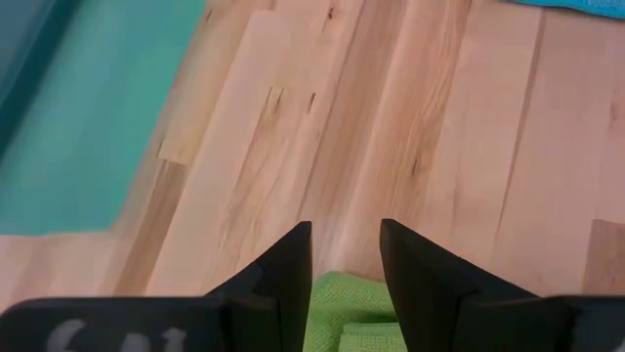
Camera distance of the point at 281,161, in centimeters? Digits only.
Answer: 23.3
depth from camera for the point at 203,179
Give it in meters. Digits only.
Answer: 0.248
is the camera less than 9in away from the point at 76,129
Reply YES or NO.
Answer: NO
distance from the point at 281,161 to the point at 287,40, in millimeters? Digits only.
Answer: 105
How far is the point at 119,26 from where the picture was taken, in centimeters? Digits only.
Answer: 32.6
